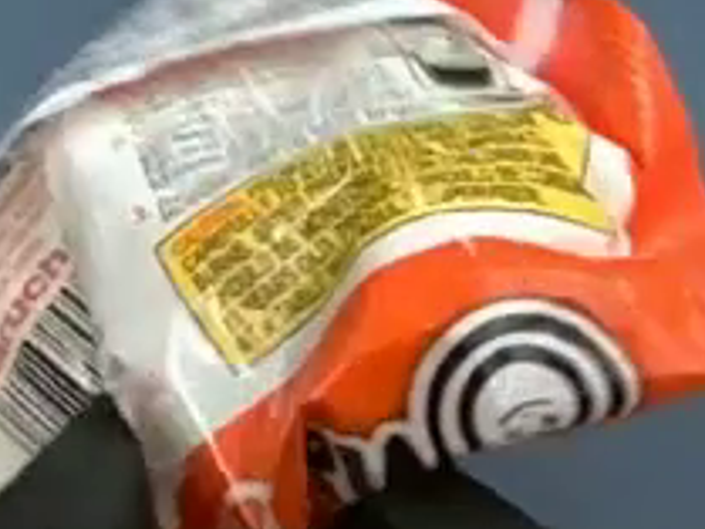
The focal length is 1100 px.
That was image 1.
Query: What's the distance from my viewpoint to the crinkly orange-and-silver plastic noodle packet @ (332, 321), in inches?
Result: 3.4 inches
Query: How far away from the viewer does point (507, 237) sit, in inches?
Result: 3.4 inches
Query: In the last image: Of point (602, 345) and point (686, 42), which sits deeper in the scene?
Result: point (686, 42)
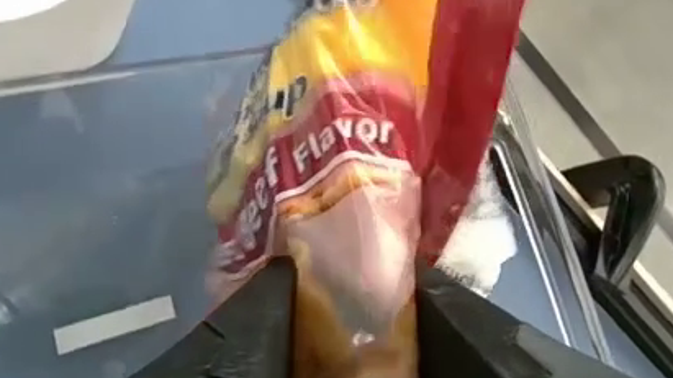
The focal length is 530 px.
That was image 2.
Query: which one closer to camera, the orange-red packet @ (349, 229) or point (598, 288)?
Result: the orange-red packet @ (349, 229)
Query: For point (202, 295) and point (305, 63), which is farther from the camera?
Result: point (202, 295)
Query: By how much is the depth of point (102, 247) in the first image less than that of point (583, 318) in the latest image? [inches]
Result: 7.7 inches
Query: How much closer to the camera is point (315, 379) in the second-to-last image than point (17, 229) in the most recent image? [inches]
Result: 4.4 inches
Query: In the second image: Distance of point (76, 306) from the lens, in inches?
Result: 7.7 inches
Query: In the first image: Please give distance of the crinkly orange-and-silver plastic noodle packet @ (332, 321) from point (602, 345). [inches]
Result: 0.8 inches
